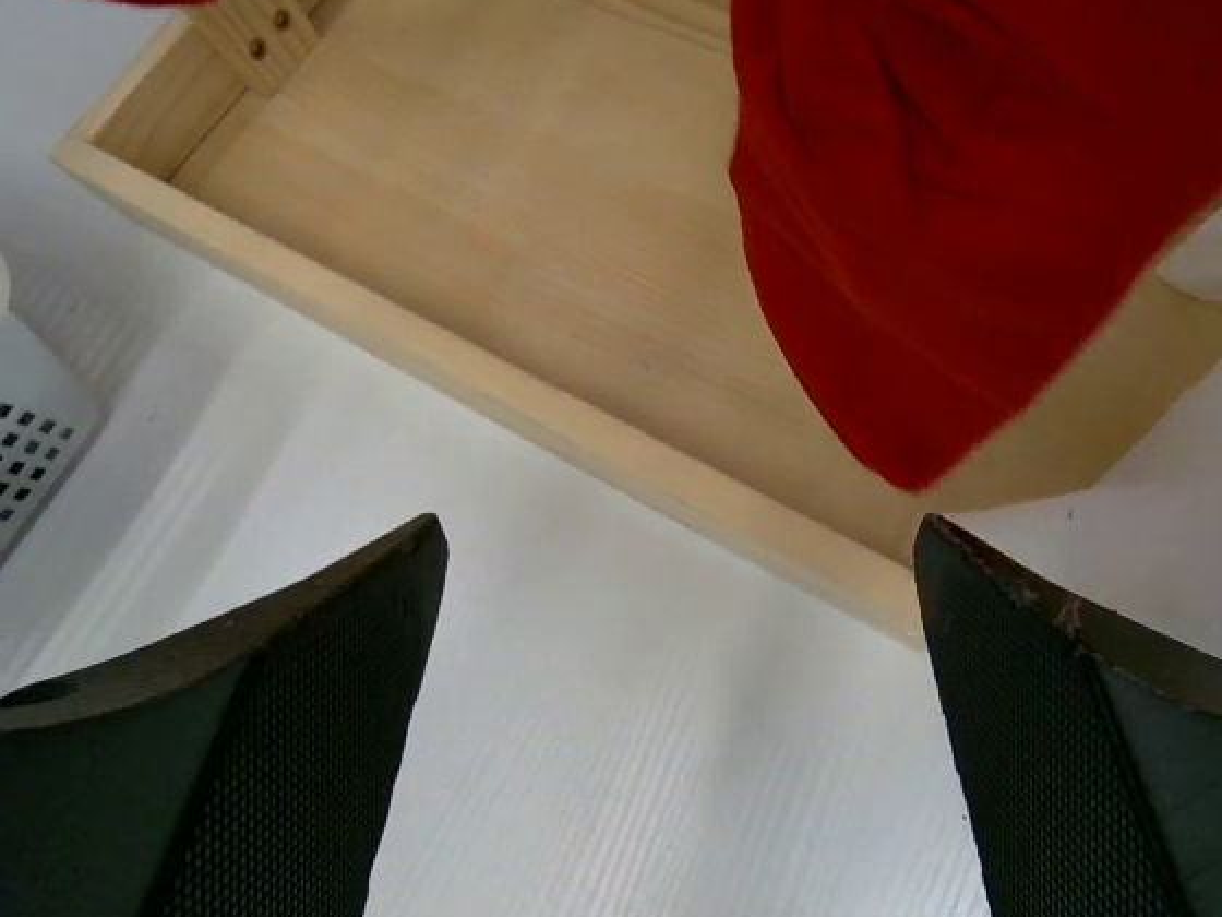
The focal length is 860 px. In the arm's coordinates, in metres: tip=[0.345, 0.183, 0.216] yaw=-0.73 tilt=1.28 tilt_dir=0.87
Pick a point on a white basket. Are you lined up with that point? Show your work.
White basket: at (46, 409)
Going straight down, the gripper lands at: (744, 670)
Gap right in the picture ~ -0.295 m
Gap up in the picture ~ 0.106 m
Picture right, in the arm's axes = (cos(yaw), sin(yaw)) = (cos(-0.73), sin(-0.73)) = (0.745, -0.667)
Picture up, in the arm's axes = (-sin(yaw), cos(yaw)) = (0.667, 0.745)
Move = gap right * picture right + gap up * picture up = -0.295 * (0.745, -0.667) + 0.106 * (0.667, 0.745) = (-0.149, 0.276) m
New position = tip + move = (0.345, 0.183) + (-0.149, 0.276) = (0.196, 0.459) m
Distance to move = sqrt((-0.149)**2 + 0.276**2) = 0.314 m
Lined up (within 0.02 m)? 0.314 >= 0.02, so no
